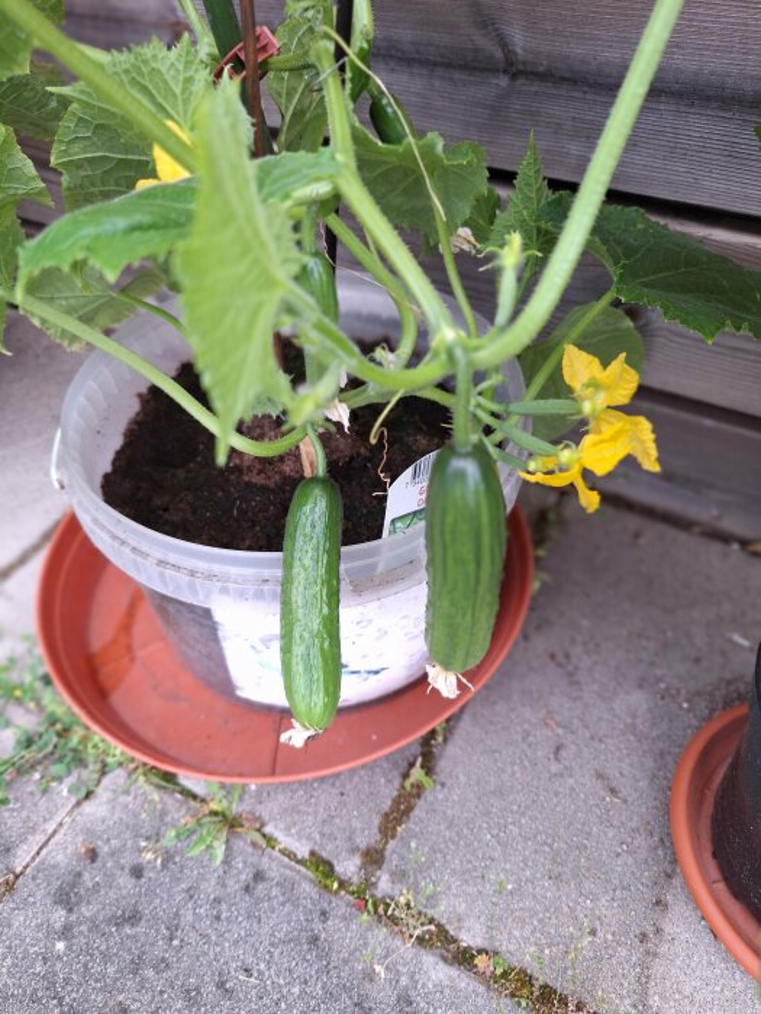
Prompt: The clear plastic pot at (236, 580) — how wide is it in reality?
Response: about 24 cm

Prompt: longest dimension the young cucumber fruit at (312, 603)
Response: about 12 cm

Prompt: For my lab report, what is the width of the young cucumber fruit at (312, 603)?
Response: about 3 cm

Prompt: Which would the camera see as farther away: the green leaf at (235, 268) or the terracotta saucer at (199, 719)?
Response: the terracotta saucer

